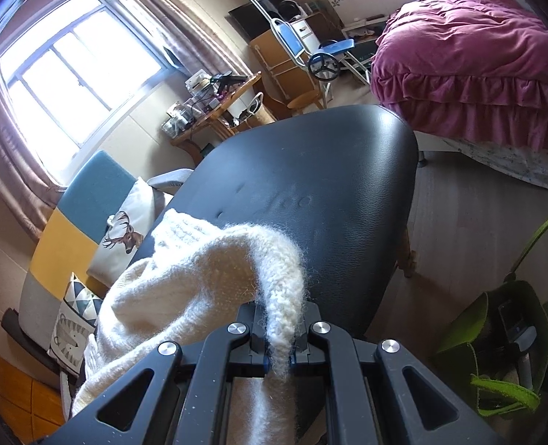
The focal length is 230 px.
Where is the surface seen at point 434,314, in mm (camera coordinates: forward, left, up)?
(469, -444, -253)

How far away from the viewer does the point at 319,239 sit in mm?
210

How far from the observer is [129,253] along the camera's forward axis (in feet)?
2.551

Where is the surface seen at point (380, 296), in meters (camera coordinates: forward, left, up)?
(0.182, -0.098, -0.067)

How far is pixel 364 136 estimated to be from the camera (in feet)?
0.866

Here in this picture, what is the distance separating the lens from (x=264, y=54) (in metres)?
1.661

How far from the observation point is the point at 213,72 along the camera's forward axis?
4.166ft

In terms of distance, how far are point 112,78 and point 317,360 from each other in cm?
180.2

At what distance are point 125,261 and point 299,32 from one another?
1.958 metres

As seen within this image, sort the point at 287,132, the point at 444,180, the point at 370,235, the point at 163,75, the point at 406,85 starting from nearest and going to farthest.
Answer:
the point at 370,235, the point at 287,132, the point at 406,85, the point at 444,180, the point at 163,75

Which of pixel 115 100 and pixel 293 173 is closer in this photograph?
pixel 293 173

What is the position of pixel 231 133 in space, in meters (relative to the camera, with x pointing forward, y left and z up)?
(1.075, 0.219, 0.458)

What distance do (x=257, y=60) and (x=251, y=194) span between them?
2021mm

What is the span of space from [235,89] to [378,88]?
31.26 inches

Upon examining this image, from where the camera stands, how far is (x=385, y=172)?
22.1cm

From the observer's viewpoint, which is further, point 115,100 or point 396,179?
point 115,100

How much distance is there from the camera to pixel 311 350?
0.072 metres

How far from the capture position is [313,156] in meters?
0.298

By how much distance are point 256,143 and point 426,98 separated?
502mm

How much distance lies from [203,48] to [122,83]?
610 millimetres

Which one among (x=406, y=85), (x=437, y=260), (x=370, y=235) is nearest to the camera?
(x=370, y=235)

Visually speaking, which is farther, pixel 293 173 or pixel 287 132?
pixel 287 132

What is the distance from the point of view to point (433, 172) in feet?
2.330
